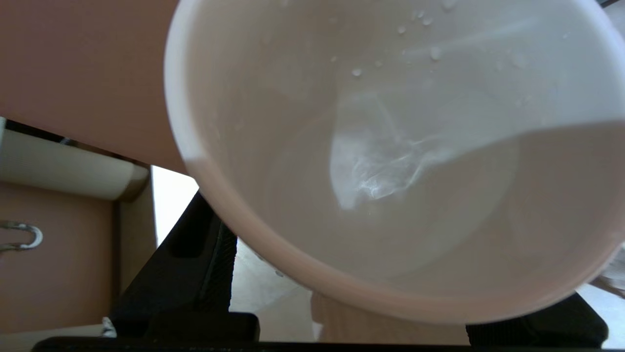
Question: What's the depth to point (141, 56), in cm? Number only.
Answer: 29.9

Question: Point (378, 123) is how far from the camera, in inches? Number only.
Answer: 5.1

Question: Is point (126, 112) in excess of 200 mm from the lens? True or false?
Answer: True.

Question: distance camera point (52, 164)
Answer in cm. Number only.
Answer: 151.8

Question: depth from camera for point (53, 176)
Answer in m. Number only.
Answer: 1.514

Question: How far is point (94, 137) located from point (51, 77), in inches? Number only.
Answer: 3.3

